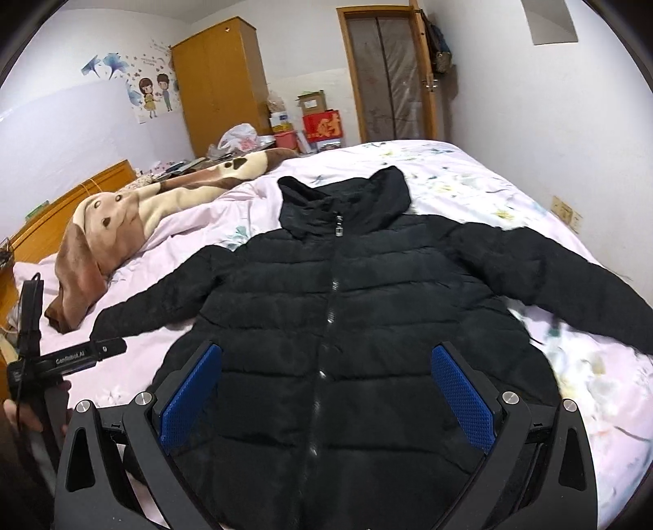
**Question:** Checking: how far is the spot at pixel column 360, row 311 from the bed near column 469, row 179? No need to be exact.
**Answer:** 51 centimetres

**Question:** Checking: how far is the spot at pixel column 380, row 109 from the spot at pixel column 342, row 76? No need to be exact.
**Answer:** 64 centimetres

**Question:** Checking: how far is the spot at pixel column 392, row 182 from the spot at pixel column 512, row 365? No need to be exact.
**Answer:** 42 centimetres

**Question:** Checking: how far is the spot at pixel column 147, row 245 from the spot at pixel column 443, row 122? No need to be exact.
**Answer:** 295 centimetres

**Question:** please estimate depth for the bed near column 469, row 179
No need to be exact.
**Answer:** About 56 centimetres from the camera.

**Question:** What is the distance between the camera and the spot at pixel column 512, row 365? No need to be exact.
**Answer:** Looks like 20 centimetres.

